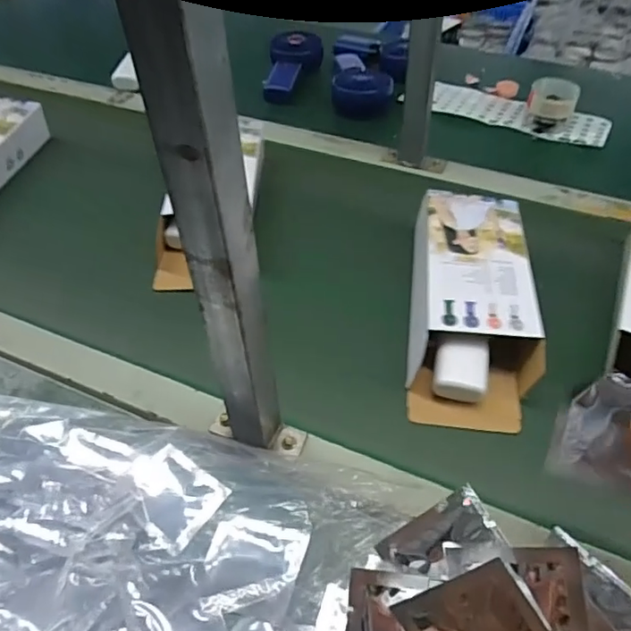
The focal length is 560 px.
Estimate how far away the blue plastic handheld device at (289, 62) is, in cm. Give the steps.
Edges: (285, 31), (285, 103)
Real size ≈ 11.8 cm
Apparent size = 103 - 31 = 72 px
Distance = focal length · real size / apparent size = 560 · 11.8 / 72 = 91.8 cm
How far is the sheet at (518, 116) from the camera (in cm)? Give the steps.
Edges: (432, 97), (608, 137)
Real size ≈ 27.2 cm
Apparent size = √((608 - 432)² + (137 - 97)²) = 180 px
Distance = focal length · real size / apparent size = 560 · 27.2 / 180 = 84.6 cm
